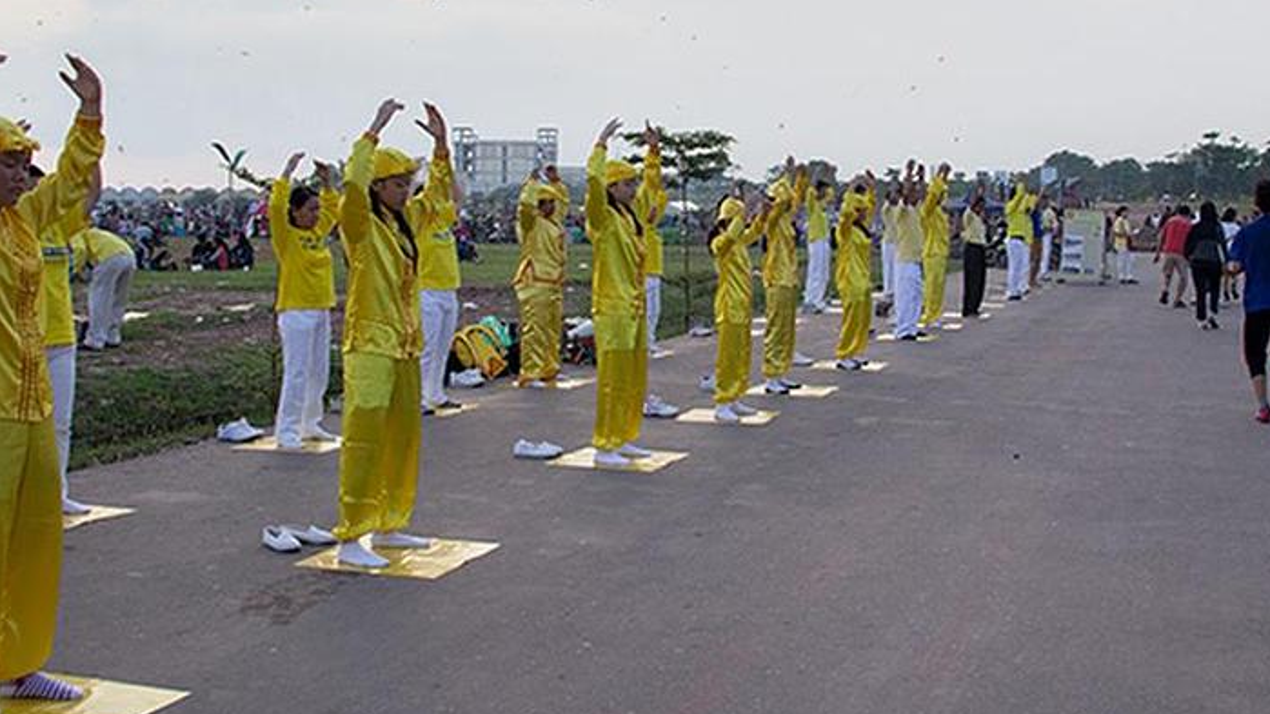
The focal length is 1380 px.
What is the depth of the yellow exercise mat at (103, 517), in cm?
762.5
